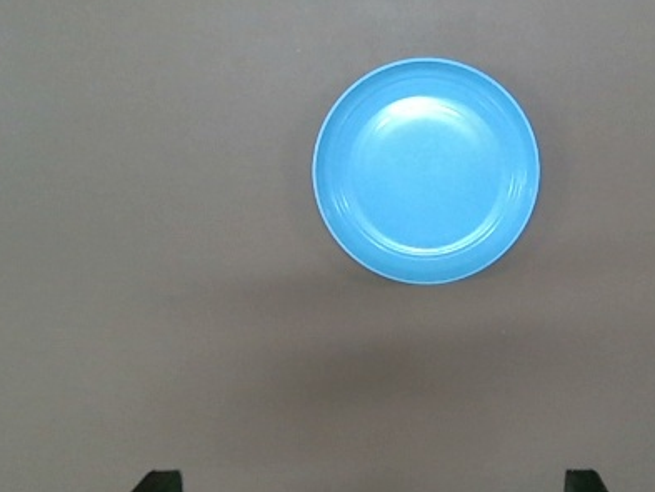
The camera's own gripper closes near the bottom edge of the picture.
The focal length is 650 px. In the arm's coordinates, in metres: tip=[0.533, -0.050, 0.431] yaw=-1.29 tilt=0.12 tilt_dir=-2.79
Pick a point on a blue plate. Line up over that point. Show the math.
Blue plate: pixel (425, 170)
Spot straight below the gripper: (400, 208)
Offset right in the image ≈ 0.023 m
Offset up in the image ≈ 0.034 m
Image right, in the arm's axes = (cos(yaw), sin(yaw)) = (cos(-1.29), sin(-1.29)) = (0.277, -0.961)
Image up, in the arm's axes = (-sin(yaw), cos(yaw)) = (0.961, 0.277)
Move = offset right × image right + offset up × image up = 0.023 × (0.277, -0.961) + 0.034 × (0.961, 0.277) = (0.039, -0.013) m
Target = tip + move = (0.533, -0.050) + (0.039, -0.013) = (0.572, -0.063) m
Length of the move = √(0.039² + (-0.013)²) = 0.041 m
Already lined up (within 0.02 m)? 0.041 ≥ 0.02, so no
